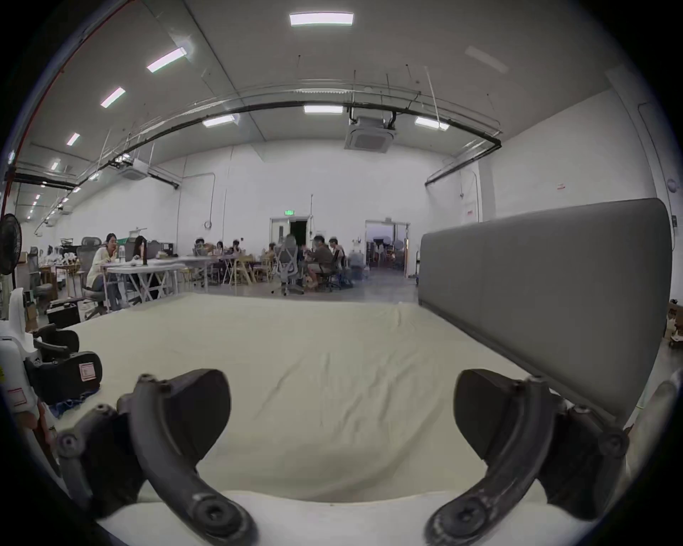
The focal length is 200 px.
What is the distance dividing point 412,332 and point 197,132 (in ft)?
28.944

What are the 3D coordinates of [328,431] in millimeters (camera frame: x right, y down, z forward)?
(-26, 317, 325)

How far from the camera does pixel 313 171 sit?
6.902m

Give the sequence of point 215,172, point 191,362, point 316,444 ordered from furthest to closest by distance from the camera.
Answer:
point 215,172
point 191,362
point 316,444

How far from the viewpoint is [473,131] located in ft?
10.416

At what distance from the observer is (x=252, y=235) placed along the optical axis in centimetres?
699.6

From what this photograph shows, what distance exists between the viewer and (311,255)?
4494 millimetres

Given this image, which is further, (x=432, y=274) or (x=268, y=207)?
(x=268, y=207)

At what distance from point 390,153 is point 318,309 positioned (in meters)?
7.842

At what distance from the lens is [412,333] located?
869 mm

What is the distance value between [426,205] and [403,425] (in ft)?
26.889

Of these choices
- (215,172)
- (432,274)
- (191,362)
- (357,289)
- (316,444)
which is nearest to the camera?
(316,444)

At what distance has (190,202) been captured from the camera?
6.632 meters

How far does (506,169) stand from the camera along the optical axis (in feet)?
15.818

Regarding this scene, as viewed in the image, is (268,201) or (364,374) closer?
(364,374)

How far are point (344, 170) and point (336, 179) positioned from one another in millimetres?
504

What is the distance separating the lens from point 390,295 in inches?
173.79

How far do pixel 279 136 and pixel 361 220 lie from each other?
15.232ft

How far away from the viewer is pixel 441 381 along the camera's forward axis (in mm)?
481

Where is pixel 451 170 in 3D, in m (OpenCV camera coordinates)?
(3.569, -3.332, 5.380)

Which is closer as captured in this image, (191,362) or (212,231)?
(191,362)

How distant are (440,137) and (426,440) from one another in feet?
27.329

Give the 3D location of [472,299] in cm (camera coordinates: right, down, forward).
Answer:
(59.6, 12.1, 79.0)
